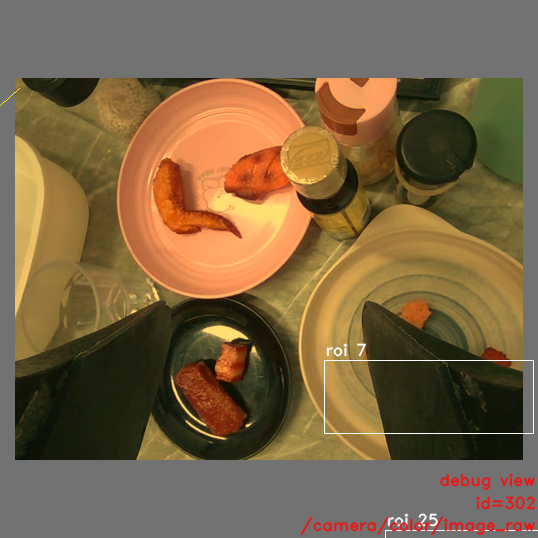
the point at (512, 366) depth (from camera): 247 mm
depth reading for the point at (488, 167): 265 mm
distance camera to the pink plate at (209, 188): 336 mm
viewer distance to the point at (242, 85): 305 mm
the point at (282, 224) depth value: 311 mm
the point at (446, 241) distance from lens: 255 mm
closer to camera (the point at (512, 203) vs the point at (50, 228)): the point at (512, 203)
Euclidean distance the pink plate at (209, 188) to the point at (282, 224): 83 mm
